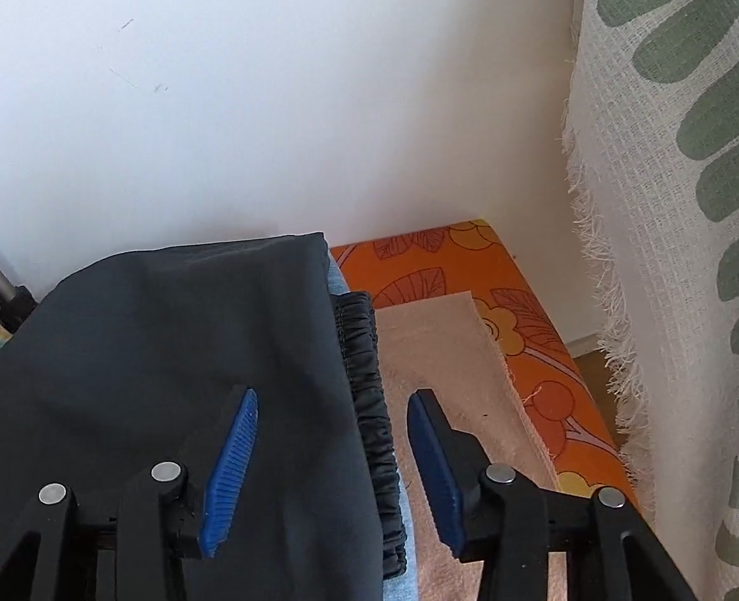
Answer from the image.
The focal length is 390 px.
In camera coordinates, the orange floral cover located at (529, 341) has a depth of 288mm.
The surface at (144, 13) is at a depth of 173mm.
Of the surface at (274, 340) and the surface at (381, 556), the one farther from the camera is the surface at (274, 340).
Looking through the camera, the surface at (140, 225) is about 285mm away.
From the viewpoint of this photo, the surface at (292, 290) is 178mm away.
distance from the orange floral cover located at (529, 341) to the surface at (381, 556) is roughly 213mm
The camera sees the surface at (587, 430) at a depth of 235mm.
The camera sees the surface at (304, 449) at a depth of 139mm.
